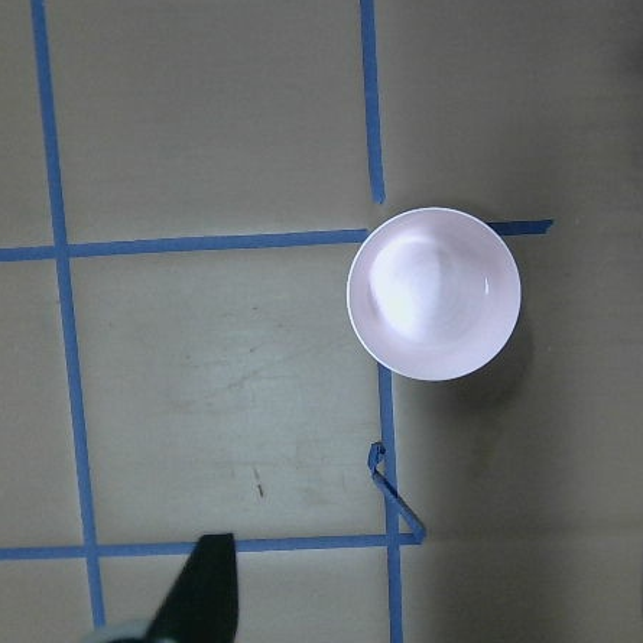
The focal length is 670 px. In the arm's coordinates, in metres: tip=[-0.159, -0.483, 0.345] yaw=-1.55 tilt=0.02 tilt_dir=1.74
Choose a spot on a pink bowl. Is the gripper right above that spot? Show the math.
Pink bowl: pixel (432, 295)
Going straight down, the gripper lands at: (418, 325)
Gap right in the picture: about 0.011 m
Gap up in the picture: about 0.023 m
Picture right, in the arm's axes = (cos(yaw), sin(yaw)) = (cos(-1.55), sin(-1.55)) = (0.021, -1.000)
Picture up, in the arm's axes = (-sin(yaw), cos(yaw)) = (1.000, 0.021)
Move = gap right * picture right + gap up * picture up = 0.011 * (0.021, -1.000) + 0.023 * (1.000, 0.021) = (0.023, -0.011) m
New position = tip + move = (-0.159, -0.483) + (0.023, -0.011) = (-0.136, -0.494) m
Distance to move = sqrt(0.023^2 + (-0.011)^2) = 0.025 m
Lined up (within 0.02 m)? 0.025 >= 0.02, so no
